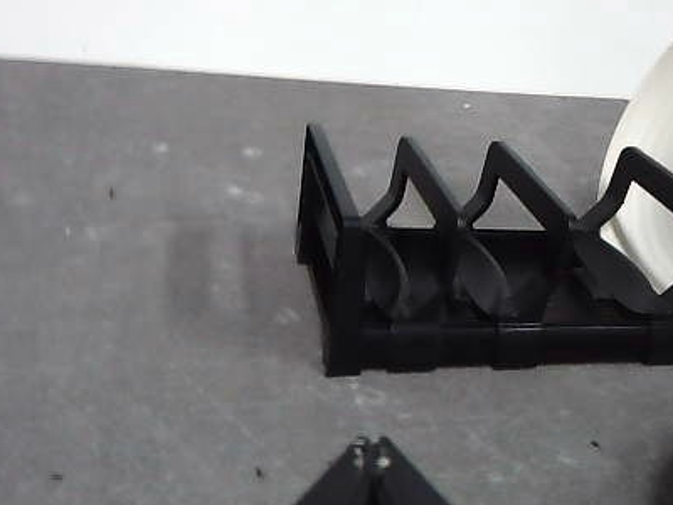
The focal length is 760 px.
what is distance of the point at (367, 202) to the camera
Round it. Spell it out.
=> fifty-two centimetres
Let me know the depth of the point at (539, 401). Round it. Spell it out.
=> thirty-four centimetres
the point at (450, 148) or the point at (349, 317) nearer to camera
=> the point at (349, 317)
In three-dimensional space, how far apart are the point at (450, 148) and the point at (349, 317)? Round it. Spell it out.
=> thirty-two centimetres
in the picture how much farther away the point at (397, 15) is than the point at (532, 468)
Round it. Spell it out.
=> forty-three centimetres
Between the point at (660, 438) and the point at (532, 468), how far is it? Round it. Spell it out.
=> seven centimetres
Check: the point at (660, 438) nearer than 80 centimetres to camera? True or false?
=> true
